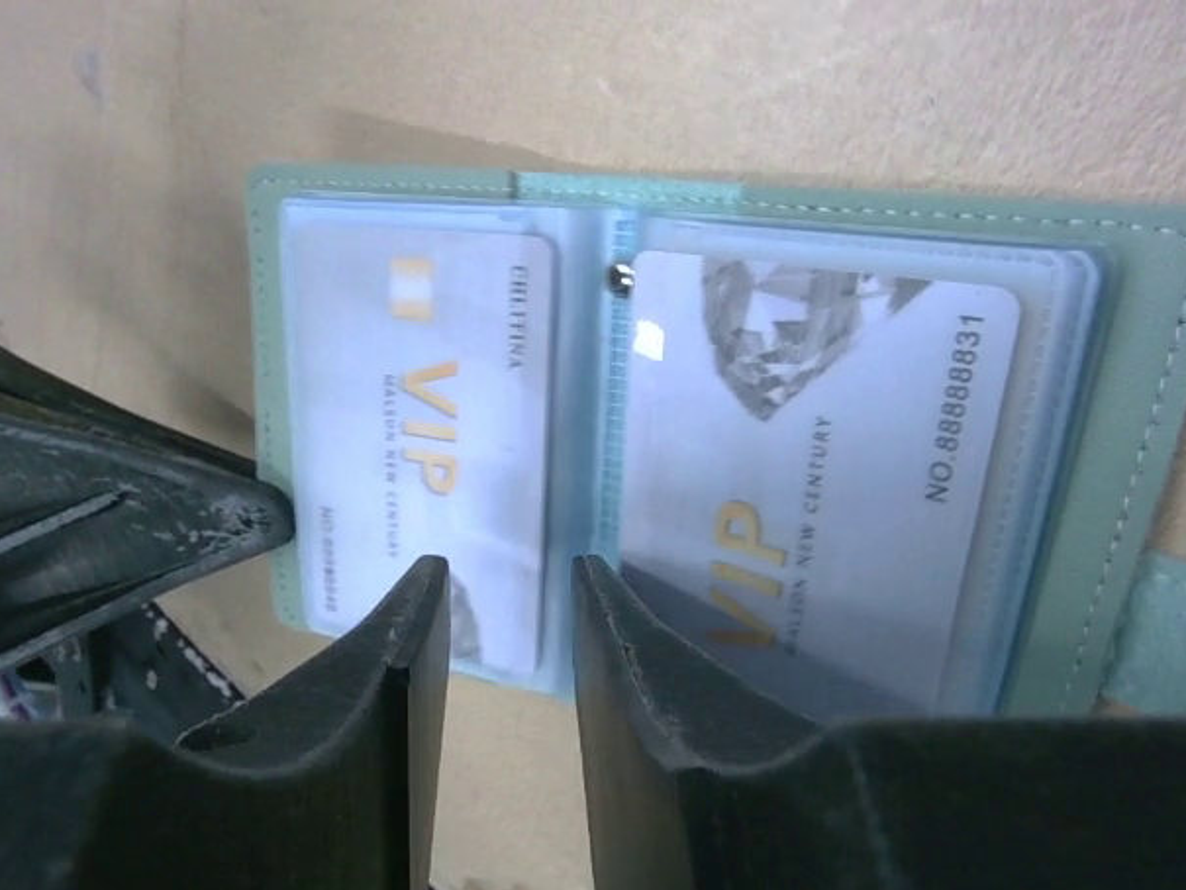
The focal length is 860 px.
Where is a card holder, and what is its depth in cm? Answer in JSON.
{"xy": [1116, 265], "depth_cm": 10.0}
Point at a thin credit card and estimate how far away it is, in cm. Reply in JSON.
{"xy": [418, 302], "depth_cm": 15.4}
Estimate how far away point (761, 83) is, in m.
0.12
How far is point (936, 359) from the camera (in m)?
0.11
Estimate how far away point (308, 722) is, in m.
0.08
